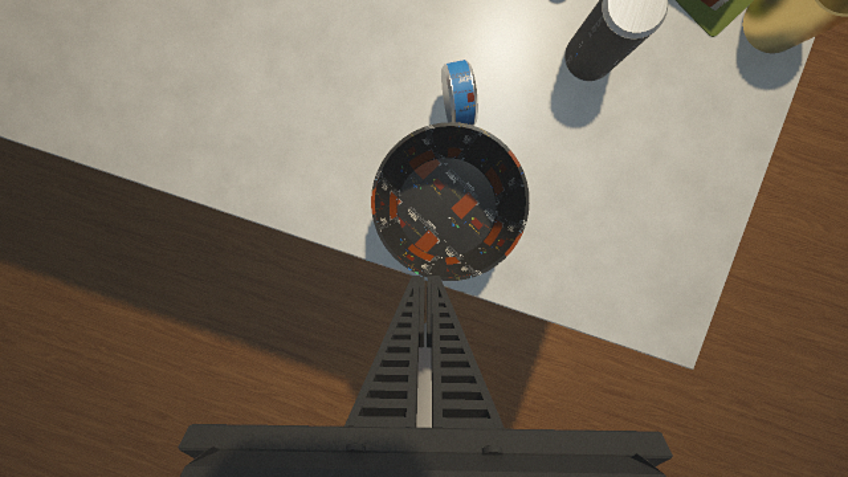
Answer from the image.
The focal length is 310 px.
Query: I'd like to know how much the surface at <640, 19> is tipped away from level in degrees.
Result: 0
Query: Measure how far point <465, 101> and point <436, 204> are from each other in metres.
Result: 0.149
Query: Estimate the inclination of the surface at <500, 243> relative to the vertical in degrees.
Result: 11
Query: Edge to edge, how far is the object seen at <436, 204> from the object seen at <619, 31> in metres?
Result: 0.172
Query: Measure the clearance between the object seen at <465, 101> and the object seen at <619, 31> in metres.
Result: 0.151
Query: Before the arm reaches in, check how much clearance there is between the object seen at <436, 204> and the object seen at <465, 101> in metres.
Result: 0.012
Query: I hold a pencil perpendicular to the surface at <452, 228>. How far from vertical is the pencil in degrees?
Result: 0
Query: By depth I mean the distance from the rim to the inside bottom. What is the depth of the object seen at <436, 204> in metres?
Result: 0.087
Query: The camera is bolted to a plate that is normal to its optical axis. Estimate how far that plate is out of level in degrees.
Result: 2
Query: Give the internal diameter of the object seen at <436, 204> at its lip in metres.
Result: 0.186
